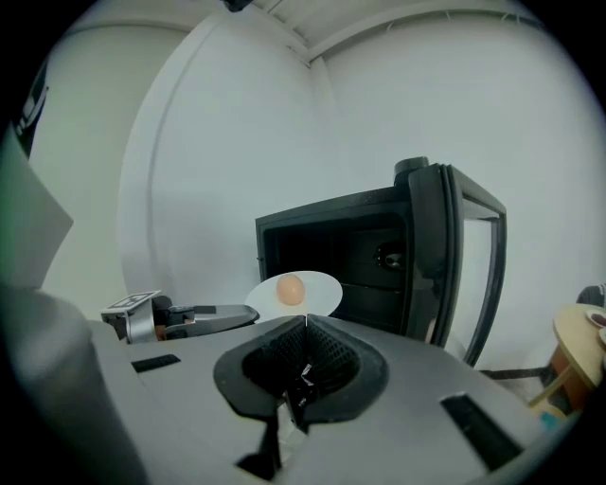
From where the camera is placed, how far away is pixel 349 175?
0.814 metres

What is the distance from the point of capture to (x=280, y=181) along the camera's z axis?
619 millimetres

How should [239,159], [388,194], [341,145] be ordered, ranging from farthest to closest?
[341,145], [239,159], [388,194]

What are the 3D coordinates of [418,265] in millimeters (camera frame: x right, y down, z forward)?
(111, 22, 118)

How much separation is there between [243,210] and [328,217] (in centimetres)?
39.5

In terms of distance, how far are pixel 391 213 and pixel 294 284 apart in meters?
0.157

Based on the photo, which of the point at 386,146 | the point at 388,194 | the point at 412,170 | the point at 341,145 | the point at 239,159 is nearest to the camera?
the point at 412,170

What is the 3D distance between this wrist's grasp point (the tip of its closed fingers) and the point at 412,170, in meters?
0.168

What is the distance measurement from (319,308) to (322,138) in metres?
1.018

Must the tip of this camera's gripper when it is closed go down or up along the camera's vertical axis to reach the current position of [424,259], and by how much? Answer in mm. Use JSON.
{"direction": "up", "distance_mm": 38}

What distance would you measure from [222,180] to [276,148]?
30.9cm

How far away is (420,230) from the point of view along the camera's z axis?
0.113m

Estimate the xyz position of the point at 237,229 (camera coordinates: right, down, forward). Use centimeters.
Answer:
(-24.7, -4.8, 49.5)

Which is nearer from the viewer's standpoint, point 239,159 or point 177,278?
point 177,278

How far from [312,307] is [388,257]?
0.476 ft

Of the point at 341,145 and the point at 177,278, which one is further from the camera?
the point at 341,145

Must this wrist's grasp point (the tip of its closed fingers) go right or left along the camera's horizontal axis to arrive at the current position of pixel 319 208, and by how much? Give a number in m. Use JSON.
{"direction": "right", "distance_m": 0.033}

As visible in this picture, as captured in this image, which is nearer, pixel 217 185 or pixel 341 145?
pixel 217 185

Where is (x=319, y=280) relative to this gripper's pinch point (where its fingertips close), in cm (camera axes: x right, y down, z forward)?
(3.1, 0.7, 11.5)

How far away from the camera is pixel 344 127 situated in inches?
30.57

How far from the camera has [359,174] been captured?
774 millimetres

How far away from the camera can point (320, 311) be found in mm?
162

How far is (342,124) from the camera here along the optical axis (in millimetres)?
779

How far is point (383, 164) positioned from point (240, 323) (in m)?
0.905

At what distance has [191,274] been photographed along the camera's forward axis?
387 millimetres

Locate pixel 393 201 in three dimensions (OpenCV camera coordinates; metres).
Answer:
(0.109, -0.051, 0.155)

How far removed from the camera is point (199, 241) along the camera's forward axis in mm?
406
